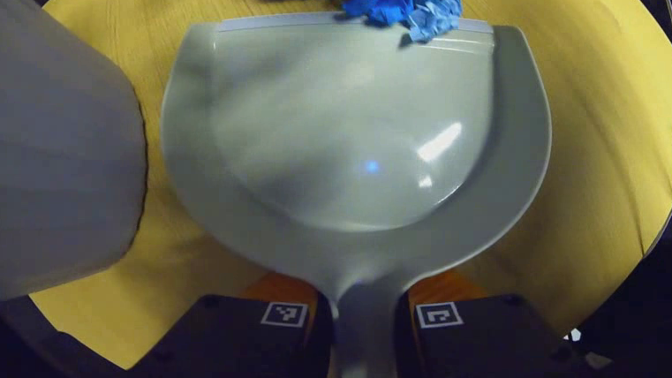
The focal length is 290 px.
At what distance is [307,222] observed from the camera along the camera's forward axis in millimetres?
132

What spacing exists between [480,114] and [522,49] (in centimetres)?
4.8

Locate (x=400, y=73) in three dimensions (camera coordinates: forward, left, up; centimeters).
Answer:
(11.9, -3.0, 6.1)

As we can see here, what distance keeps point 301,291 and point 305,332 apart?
29 millimetres

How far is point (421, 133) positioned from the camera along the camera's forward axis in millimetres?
124

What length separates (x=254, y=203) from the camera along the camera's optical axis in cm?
12.9

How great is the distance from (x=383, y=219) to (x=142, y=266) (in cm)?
16.1

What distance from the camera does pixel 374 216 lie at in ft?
0.428

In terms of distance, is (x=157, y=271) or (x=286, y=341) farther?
(x=157, y=271)

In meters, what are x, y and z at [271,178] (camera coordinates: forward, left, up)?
(0.130, 0.030, 0.005)

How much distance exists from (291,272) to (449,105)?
4.33 inches

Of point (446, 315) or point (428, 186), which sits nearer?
point (446, 315)

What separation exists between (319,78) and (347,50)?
0.020 m

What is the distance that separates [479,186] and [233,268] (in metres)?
0.138

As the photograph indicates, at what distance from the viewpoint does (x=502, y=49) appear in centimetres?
11.2

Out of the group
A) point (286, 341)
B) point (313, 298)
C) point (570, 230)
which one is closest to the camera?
point (286, 341)

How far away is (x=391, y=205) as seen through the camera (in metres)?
0.129

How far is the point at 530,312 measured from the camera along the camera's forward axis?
0.066 m

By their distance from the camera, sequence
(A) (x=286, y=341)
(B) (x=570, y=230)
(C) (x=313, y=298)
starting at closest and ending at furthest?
(A) (x=286, y=341) < (C) (x=313, y=298) < (B) (x=570, y=230)

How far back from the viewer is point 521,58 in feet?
0.348

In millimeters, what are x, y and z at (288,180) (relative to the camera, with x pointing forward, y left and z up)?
(130, 22, 4)

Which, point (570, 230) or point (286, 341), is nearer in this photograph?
point (286, 341)

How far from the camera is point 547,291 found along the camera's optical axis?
155 mm
